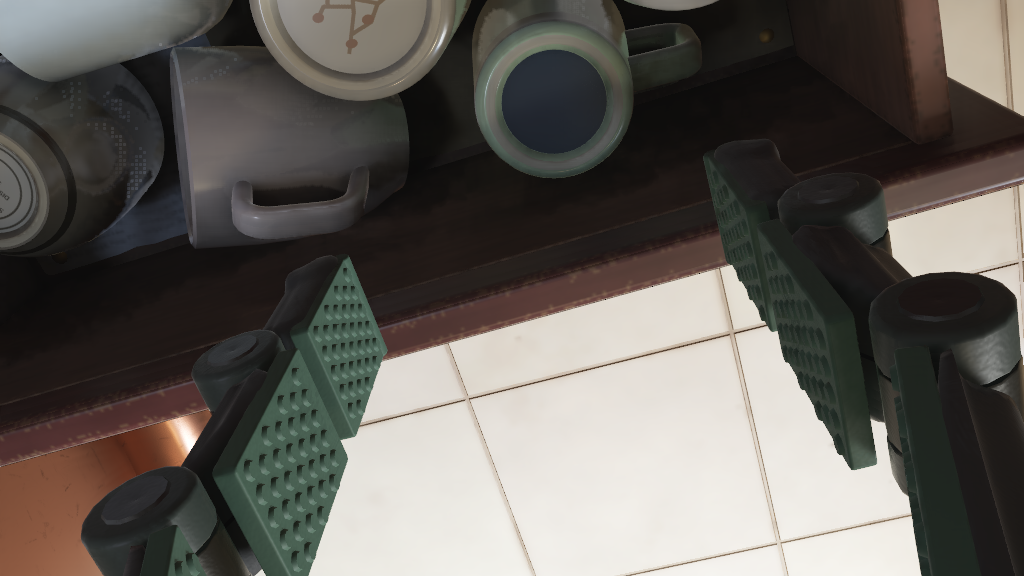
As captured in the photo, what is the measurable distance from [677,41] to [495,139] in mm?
104

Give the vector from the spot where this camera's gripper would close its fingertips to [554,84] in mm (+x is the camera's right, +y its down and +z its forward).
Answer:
(10, -73, 146)

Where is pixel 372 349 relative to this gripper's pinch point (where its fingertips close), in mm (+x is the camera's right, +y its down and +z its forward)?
(-34, 11, 16)

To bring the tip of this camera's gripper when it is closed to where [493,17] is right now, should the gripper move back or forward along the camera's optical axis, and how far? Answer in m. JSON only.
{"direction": "forward", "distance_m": 0.186}

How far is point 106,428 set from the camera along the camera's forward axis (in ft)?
1.037

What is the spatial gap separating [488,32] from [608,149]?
0.068 m

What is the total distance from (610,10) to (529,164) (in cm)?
8.7

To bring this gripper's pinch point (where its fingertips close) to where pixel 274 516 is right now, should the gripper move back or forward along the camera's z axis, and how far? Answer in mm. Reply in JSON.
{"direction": "back", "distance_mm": 43}

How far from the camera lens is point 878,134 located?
0.298 meters

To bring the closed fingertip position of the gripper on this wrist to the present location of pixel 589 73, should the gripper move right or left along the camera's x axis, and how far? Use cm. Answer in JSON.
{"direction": "right", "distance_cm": 2.2}

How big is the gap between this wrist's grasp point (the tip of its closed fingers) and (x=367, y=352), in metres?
0.039

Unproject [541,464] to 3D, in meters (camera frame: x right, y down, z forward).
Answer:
(0.034, 0.205, 1.051)

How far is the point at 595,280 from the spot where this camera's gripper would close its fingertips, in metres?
0.120

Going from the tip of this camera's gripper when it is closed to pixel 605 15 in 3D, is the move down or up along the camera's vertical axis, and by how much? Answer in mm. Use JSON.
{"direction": "up", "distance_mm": 106}

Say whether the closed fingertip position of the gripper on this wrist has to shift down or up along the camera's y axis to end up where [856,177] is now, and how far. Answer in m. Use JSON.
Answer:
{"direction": "up", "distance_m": 0.019}

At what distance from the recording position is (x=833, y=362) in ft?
0.372

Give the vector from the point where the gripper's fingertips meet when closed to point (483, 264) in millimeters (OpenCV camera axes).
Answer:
(-15, -9, 137)

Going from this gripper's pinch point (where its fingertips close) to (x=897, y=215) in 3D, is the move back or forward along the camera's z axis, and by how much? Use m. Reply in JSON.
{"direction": "forward", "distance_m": 0.107}

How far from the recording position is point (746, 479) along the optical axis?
105.5 centimetres

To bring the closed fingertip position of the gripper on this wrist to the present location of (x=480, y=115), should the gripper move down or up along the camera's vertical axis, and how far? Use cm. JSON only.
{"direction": "up", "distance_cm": 6.3}
